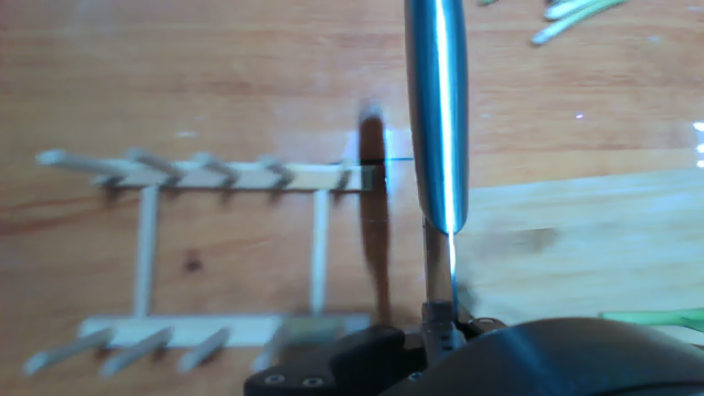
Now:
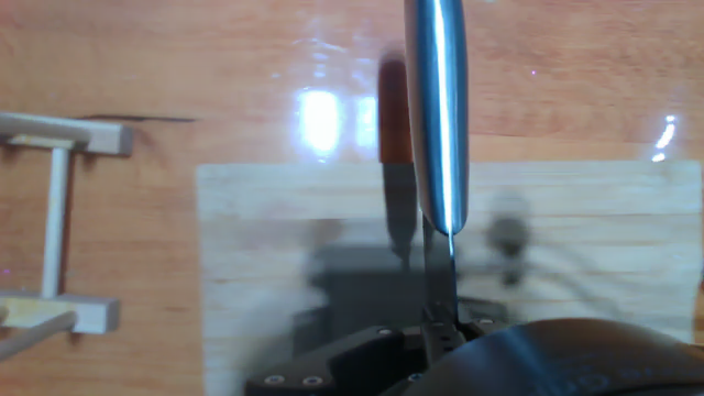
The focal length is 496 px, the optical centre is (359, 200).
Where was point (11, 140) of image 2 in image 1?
[286, 186]
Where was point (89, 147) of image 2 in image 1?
[347, 187]
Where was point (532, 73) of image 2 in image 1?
[694, 96]
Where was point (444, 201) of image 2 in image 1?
moved
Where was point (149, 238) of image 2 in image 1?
[390, 258]
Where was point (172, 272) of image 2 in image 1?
[412, 286]
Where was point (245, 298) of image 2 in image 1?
[484, 302]
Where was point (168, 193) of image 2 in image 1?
[403, 219]
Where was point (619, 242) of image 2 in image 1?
out of view
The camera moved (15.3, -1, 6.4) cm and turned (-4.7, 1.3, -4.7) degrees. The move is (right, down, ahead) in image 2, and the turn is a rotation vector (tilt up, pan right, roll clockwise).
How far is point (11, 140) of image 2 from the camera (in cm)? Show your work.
Match in image 1: (286, 186)
Lens distortion: small
With the camera's turn undone = (286, 186) rotated by (4.7, -1.3, 4.7) degrees = (277, 139)
Shift in x = 277 - 11 = 266 px
Pixels from centre = 277 - 359 = -82 px
Depth = (focal length × move right - pixels from centre × move ahead) / shift = (496 × 15.3 - (-82) × 6.4) / 266 = (7588.8 - (-524.8)) / 266 = 8113.6 / 266 = 30.5 cm
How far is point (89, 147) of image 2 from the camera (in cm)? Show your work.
Match in image 1: (347, 187)
Lens distortion: small
With the camera's turn undone = (347, 187) rotated by (4.7, -1.3, 4.7) degrees = (338, 145)
Shift in x = 338 - 89 = 249 px
Pixels from centre = 338 - 359 = -21 px
Depth = (focal length × move right - pixels from centre × move ahead) / shift = (496 × 15.3 - (-21) × 6.4) / 249 = (7588.8 - (-134.4)) / 249 = 7723.2 / 249 = 31.0 cm
